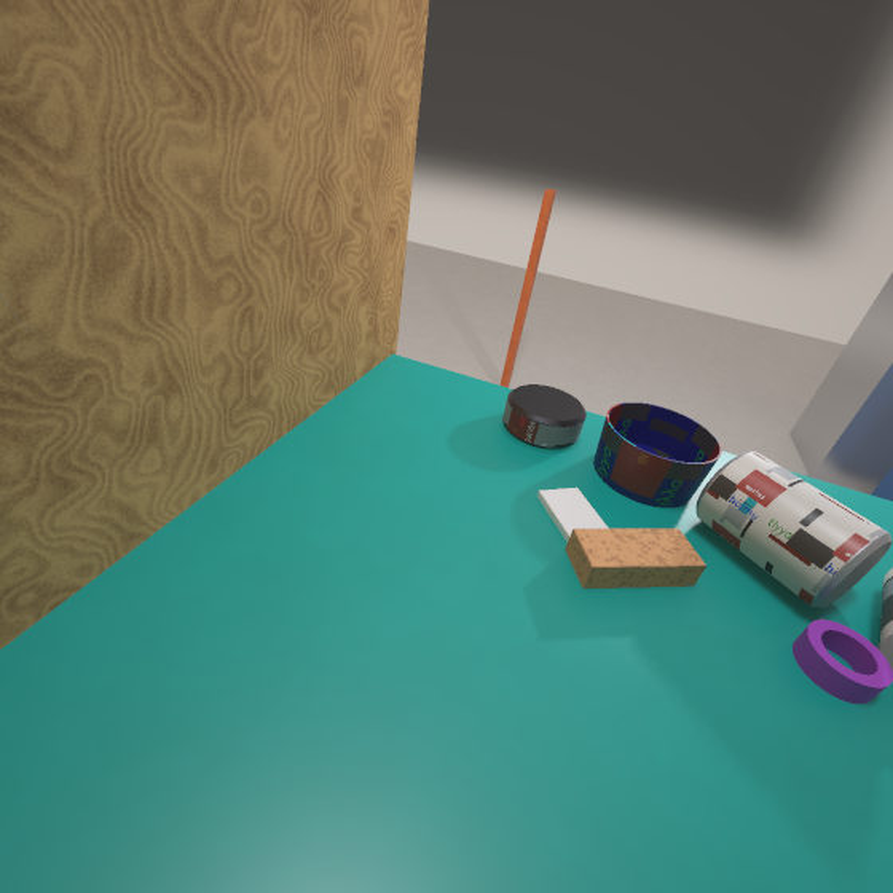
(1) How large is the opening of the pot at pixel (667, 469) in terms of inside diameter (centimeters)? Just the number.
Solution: 10.2
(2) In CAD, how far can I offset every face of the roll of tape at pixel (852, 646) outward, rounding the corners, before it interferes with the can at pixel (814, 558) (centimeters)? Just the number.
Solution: 1.4
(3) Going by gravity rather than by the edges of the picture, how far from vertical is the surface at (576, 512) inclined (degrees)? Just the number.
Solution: 90
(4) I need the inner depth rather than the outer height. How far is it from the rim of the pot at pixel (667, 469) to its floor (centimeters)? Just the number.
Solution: 4.5
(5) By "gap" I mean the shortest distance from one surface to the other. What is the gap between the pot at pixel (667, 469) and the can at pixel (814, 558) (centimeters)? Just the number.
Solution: 1.4
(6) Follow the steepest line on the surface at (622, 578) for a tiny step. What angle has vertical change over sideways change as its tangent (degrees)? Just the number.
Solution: 90
